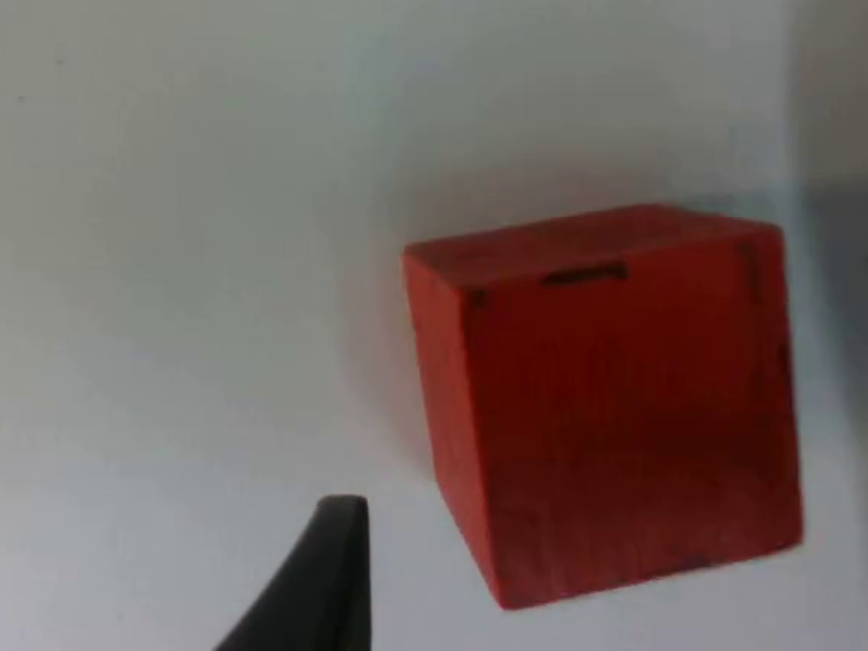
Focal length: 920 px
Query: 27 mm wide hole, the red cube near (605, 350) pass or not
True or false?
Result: False.
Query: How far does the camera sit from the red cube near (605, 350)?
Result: 0.134 m.
